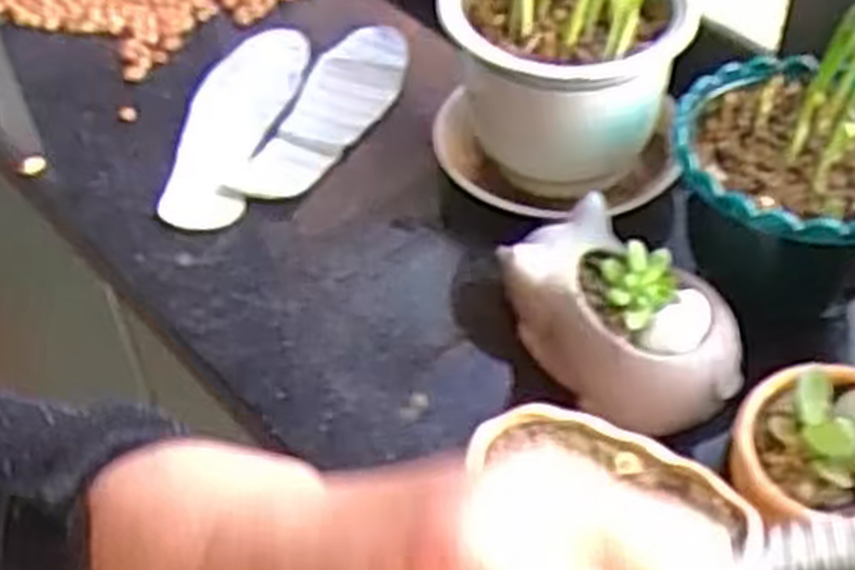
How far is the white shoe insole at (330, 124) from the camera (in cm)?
79.4
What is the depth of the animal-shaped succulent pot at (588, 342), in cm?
60.4
